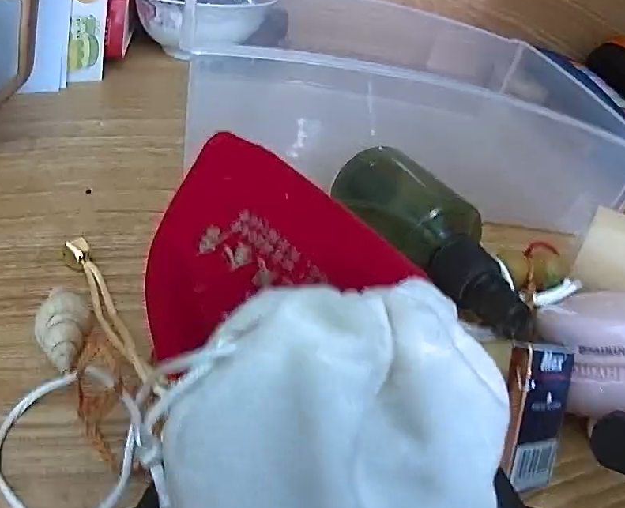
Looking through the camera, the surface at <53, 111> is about 249mm away.
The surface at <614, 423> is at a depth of 119mm.
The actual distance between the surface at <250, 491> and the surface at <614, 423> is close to 111mm.
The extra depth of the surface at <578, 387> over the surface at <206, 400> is 53mm.
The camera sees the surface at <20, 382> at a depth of 126mm.
